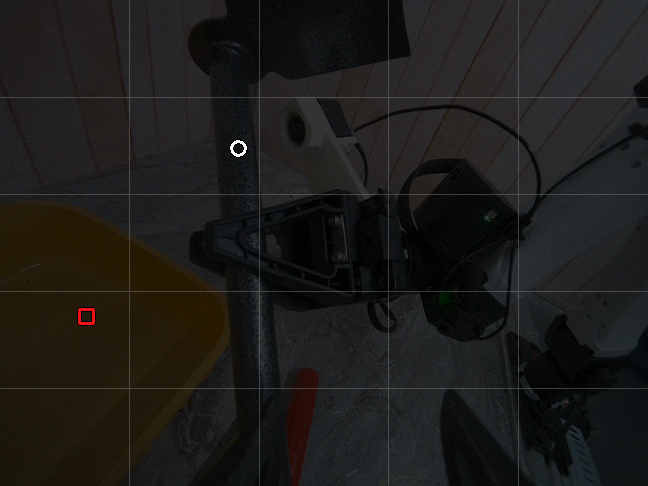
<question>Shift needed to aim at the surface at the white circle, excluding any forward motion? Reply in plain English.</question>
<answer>Aligning the claw with the surface at the white circle in the tool frame takes 61 mm to the left and 69 mm up.</answer>
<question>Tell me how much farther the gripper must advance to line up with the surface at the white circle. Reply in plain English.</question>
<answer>Moving straight along its axis, the tool tip reaches the level of the surface at the white circle after 79 mm.</answer>
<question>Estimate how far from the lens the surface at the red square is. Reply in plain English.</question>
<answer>Along the camera's viewing axis, the surface at the red square is 274 mm out.</answer>
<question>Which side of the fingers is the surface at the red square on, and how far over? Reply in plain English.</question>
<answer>The horizontal offset in the image from the tool tip to the surface at the red square is 278 mm to the left.</answer>
